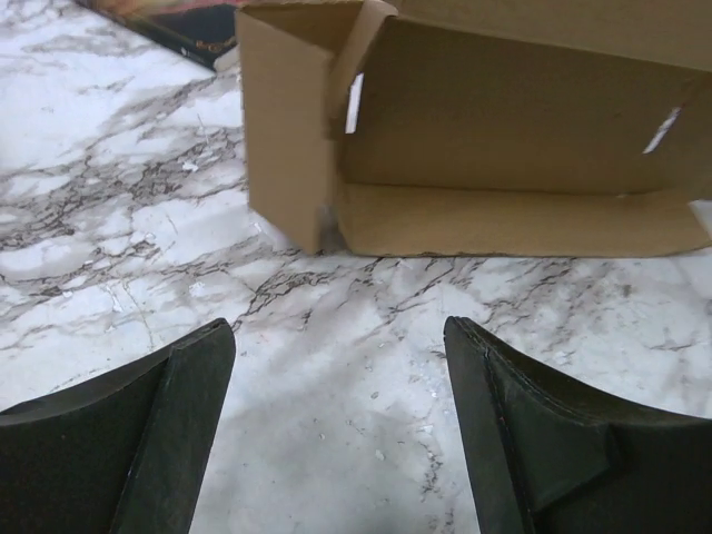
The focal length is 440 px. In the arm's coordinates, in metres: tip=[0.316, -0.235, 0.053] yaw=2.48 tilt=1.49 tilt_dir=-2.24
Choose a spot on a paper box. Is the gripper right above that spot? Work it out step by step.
Paper box: at (501, 134)
Going straight down, the gripper lands at: (330, 376)
Gap right in the picture ≈ 0.076 m
Gap up in the picture ≈ 0.104 m
Picture right, in the arm's axes = (cos(yaw), sin(yaw)) = (cos(2.48), sin(2.48)) = (-0.789, 0.614)
Picture up, in the arm's axes = (-sin(yaw), cos(yaw)) = (-0.614, -0.789)
Move = gap right × picture right + gap up × picture up = 0.076 × (-0.789, 0.614) + 0.104 × (-0.614, -0.789) = (-0.124, -0.035) m
New position = tip + move = (0.316, -0.235) + (-0.124, -0.035) = (0.192, -0.270) m
Length of the move = √((-0.124)² + (-0.035)²) = 0.129 m
Lined up (within 0.02 m)? 0.129 ≥ 0.02, so no
